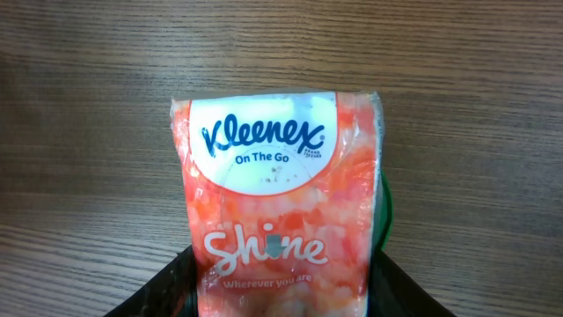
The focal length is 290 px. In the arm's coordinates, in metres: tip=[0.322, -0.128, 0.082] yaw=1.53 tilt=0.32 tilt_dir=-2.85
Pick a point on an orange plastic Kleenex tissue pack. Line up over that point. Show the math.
Orange plastic Kleenex tissue pack: at (281, 202)
Where the gripper would land: (279, 260)
Offset right in the picture ≈ 0.003 m
Offset up in the picture ≈ 0.027 m
Picture right, in the arm's axes = (cos(yaw), sin(yaw)) = (cos(1.53), sin(1.53)) = (0.041, 0.999)
Picture up, in the arm's axes = (-sin(yaw), cos(yaw)) = (-0.999, 0.041)
Move = offset right · picture right + offset up · picture up = 0.003 · (0.041, 0.999) + 0.027 · (-0.999, 0.041) = (-0.027, 0.004) m
Target = tip + move = (0.322, -0.128) + (-0.027, 0.004) = (0.295, -0.124) m
Length of the move = √((-0.027)² + 0.004²) = 0.027 m
Already lined up (within 0.02 m)? 0.027 ≥ 0.02, so no
